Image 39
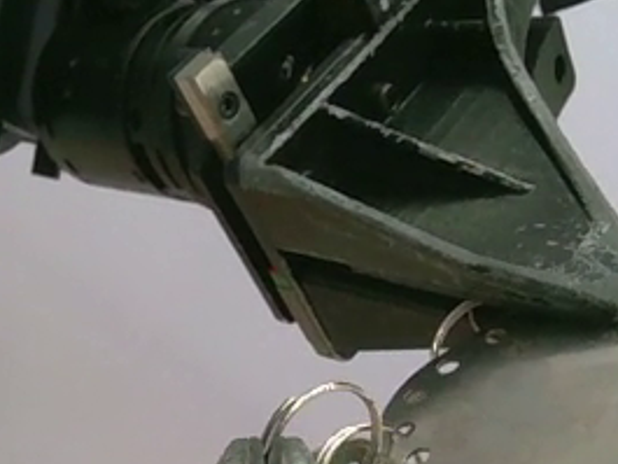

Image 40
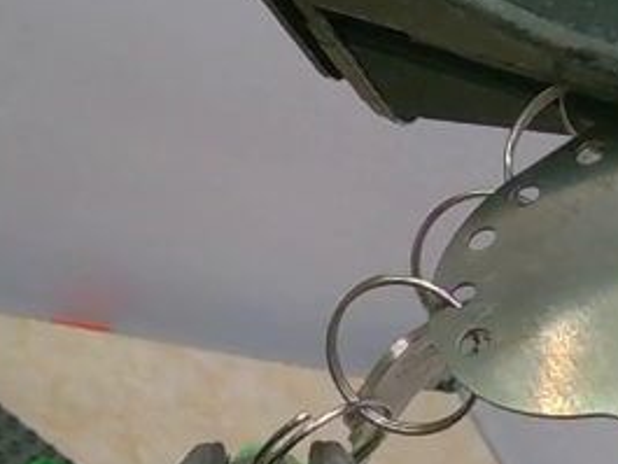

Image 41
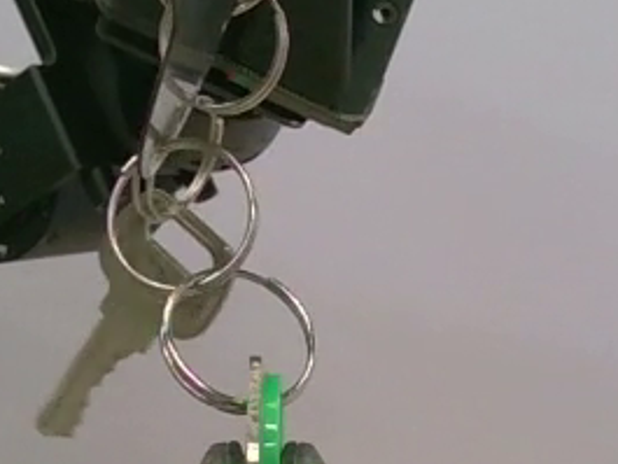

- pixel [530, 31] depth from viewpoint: 751 mm
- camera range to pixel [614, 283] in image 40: 129 mm
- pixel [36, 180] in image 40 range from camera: 780 mm
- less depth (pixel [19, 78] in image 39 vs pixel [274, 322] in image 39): pixel [19, 78] in image 39
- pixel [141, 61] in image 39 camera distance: 277 mm
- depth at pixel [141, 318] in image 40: 891 mm
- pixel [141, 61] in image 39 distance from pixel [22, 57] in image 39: 38 mm
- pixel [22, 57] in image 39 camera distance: 288 mm
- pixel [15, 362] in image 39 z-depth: 769 mm
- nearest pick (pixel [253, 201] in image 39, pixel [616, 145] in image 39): pixel [253, 201] in image 39
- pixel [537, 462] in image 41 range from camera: 862 mm
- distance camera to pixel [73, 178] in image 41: 313 mm
